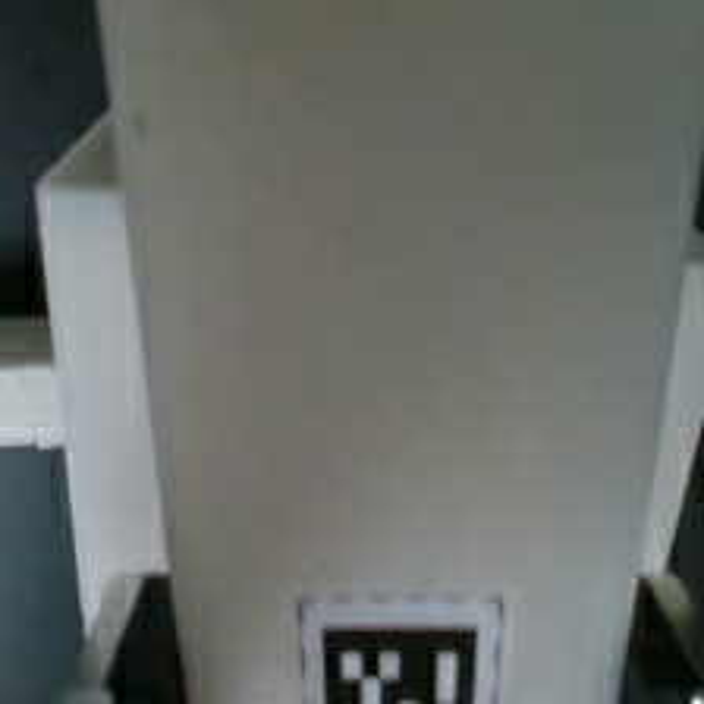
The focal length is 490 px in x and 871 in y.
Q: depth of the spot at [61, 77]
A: 201 millimeters
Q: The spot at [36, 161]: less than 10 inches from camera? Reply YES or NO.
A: YES
